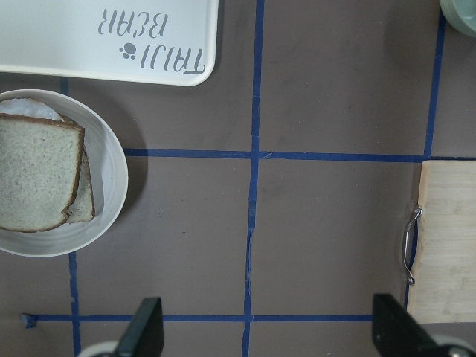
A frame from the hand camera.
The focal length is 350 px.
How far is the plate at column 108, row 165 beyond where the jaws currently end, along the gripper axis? Around 28.6 cm.
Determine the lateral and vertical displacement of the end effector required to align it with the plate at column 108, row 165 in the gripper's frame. 18.0 cm left, 4.3 cm up.
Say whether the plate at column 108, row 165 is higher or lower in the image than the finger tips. Higher.
